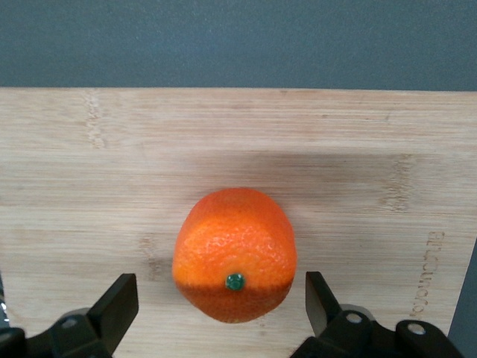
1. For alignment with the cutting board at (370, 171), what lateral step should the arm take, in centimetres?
Probably 8.8 centimetres to the right.
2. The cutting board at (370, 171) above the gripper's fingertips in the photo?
Yes.
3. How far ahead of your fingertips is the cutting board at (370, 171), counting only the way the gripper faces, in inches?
Close to 0.5 inches.
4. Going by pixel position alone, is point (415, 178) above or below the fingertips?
Point (415, 178) appears above the fingertips in the photo.
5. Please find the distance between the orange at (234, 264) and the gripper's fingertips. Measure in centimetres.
The gap is 4.0 centimetres.
